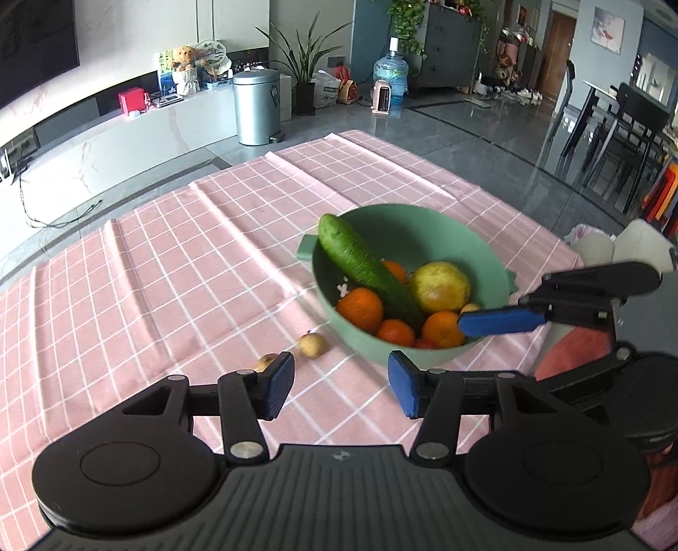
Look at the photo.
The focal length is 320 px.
> I'm trying to figure out if the long cucumber at pixel <365, 267> or the metal bin at pixel <257, 106> is closer to the camera. Which?
the long cucumber
> camera to pixel <214, 167> distance pls
137.3 cm
> What's the spatial distance between the long cucumber at pixel <365, 267> and the green bowl at pixel <466, 237>?
13.6 cm
> Give the depth of the big yellow-green fruit at pixel <441, 286> relative to the camera.
30.6 cm
> Of the green bowl at pixel <466, 237> and pixel <350, 315>, which has the smaller depth?
pixel <350, 315>
